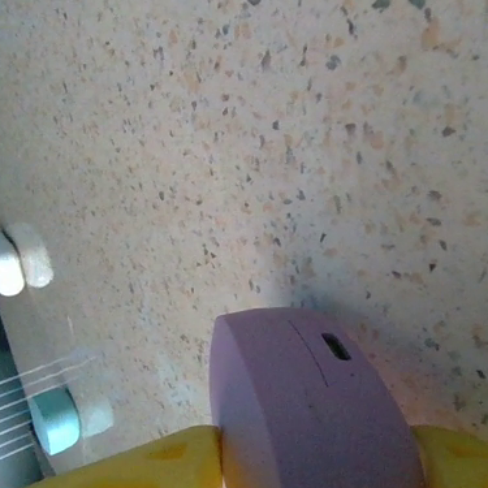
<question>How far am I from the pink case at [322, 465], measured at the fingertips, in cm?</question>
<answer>Around 2.5 centimetres, I'd say.</answer>
